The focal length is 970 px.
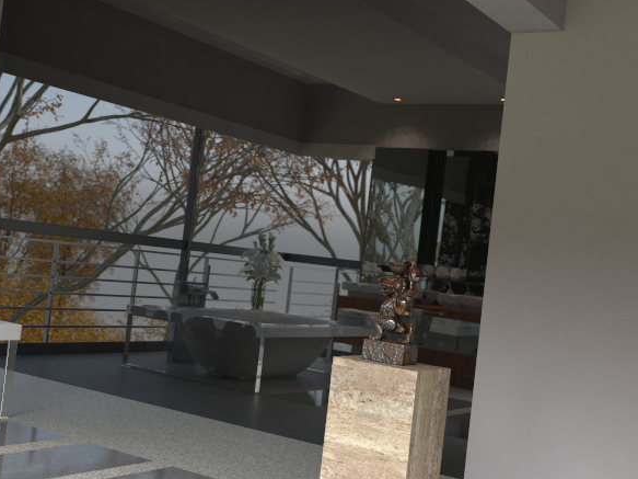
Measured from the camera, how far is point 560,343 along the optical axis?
488 centimetres

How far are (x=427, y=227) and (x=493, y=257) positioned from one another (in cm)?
40

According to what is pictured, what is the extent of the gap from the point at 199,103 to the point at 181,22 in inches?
22.9

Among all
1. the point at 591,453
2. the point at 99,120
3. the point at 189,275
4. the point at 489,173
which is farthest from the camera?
the point at 99,120

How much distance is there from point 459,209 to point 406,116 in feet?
2.00

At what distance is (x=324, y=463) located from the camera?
3462 millimetres

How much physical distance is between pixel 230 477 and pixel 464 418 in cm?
133

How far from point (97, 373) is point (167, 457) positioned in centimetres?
187

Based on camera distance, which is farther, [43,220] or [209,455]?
[43,220]

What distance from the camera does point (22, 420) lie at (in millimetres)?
5105

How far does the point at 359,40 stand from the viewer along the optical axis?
18.3 ft

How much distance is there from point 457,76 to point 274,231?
1.40 metres

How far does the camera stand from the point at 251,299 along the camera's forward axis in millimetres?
5811

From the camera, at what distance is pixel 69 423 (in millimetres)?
5183

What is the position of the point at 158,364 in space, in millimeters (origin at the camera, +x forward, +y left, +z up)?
(6130, 1025, -795)

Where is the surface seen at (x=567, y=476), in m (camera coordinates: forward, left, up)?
(4.82, -1.19, -1.14)

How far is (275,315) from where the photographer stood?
225 inches

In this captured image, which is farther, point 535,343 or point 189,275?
point 189,275

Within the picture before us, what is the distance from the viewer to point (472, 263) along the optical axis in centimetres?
513

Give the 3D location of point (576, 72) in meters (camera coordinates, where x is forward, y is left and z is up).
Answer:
(4.94, -1.27, 0.83)

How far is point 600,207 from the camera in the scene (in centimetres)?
483

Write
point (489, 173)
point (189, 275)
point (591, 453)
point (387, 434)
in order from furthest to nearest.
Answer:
1. point (189, 275)
2. point (489, 173)
3. point (591, 453)
4. point (387, 434)

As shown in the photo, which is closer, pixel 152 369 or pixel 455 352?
pixel 455 352
